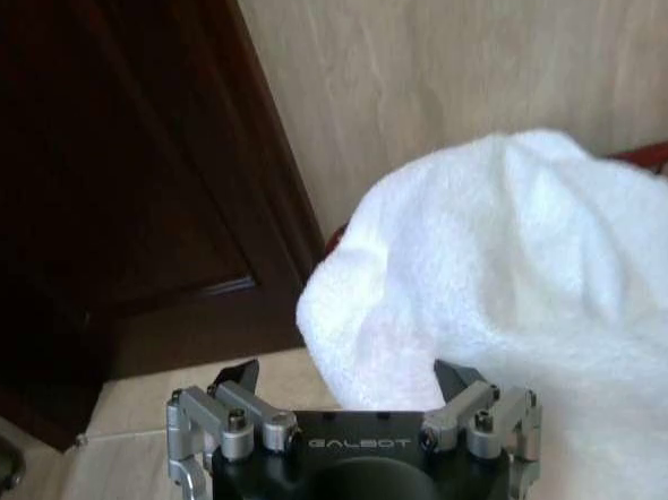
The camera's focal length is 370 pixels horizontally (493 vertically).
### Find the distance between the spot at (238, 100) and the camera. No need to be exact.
14 in

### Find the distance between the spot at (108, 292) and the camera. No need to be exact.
31 in

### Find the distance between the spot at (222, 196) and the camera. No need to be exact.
24 in

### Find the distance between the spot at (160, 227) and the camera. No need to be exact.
26 in

